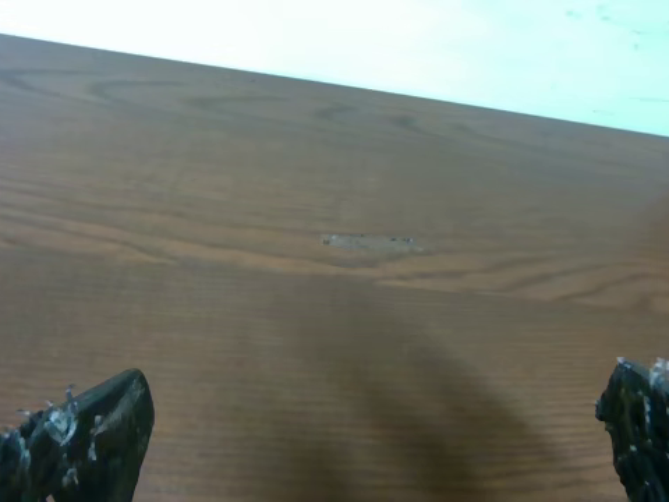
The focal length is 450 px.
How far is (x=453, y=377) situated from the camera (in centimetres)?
28.0

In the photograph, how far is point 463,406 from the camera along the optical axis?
0.27 meters

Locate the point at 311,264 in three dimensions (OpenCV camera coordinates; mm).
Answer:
(-16, 10, 342)

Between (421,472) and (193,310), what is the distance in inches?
6.71

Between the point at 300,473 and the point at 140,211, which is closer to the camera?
the point at 300,473

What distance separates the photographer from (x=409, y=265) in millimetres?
352

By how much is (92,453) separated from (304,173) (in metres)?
0.36

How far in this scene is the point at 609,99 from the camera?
574 millimetres

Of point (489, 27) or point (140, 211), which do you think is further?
point (489, 27)

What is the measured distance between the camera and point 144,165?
0.41 meters

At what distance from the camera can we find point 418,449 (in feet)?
0.80

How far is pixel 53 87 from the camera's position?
1.624 feet

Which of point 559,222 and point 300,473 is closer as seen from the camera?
point 300,473

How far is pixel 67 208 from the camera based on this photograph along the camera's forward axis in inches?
14.11

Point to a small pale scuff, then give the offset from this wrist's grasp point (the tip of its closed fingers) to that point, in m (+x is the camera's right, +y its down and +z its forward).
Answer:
(371,243), offset (0.024, -0.041, 0.272)

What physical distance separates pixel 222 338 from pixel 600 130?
1.879 feet

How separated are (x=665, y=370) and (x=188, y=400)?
0.32 m

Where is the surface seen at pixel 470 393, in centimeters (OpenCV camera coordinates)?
(8.4, 8.8, 27.3)
